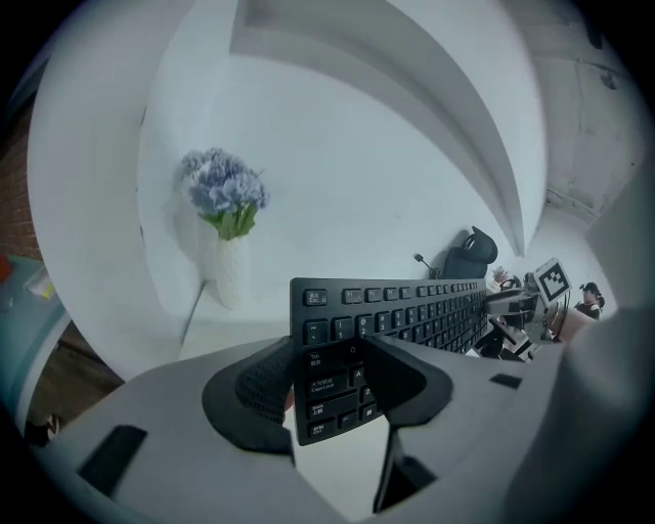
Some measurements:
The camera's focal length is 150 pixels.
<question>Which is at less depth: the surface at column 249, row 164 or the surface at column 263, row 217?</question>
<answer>The surface at column 249, row 164.</answer>
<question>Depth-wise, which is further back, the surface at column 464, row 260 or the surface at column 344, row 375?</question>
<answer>The surface at column 464, row 260.</answer>
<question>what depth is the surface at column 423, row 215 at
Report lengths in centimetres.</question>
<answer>52.9 cm.</answer>
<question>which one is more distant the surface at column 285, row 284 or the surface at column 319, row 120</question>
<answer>The surface at column 285, row 284.</answer>
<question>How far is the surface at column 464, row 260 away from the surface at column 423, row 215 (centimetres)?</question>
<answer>42.9 cm.</answer>
